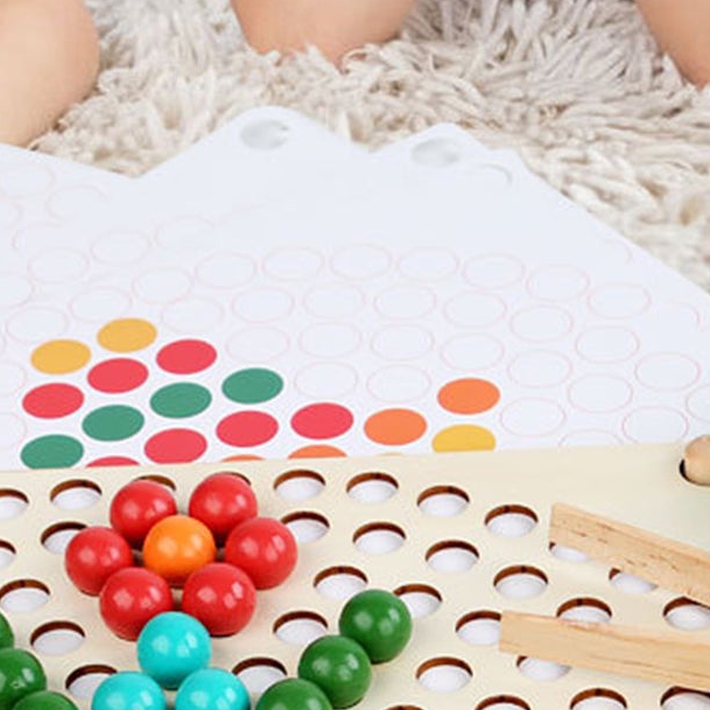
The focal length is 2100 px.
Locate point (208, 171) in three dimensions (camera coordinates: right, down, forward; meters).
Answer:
(-0.06, -0.07, 0.80)

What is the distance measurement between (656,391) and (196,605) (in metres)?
0.19

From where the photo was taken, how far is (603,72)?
991mm

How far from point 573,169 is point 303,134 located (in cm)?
14

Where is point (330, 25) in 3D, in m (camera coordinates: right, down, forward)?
(-0.01, -0.16, 1.01)

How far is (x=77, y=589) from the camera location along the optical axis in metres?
0.58

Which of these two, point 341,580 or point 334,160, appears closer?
point 341,580

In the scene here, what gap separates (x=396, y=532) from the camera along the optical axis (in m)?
0.59

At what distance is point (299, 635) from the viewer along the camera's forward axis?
1.83 ft

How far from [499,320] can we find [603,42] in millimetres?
334

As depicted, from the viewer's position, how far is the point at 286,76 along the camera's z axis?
966 mm

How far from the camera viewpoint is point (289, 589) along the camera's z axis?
0.57 metres

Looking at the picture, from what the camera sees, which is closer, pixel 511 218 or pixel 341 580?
pixel 341 580

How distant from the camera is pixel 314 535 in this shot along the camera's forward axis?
23.4 inches

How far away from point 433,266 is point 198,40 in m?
0.32

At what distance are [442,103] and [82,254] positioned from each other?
0.82ft

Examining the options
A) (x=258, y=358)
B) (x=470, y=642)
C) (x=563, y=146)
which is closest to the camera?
(x=470, y=642)

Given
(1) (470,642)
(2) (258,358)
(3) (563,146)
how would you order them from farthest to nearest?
(3) (563,146), (2) (258,358), (1) (470,642)

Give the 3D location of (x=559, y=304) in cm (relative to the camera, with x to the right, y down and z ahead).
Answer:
(7, -2, 72)

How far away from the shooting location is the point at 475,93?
961 millimetres

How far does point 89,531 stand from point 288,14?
0.49m

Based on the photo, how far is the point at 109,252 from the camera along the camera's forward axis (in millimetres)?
758

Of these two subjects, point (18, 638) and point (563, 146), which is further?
point (563, 146)
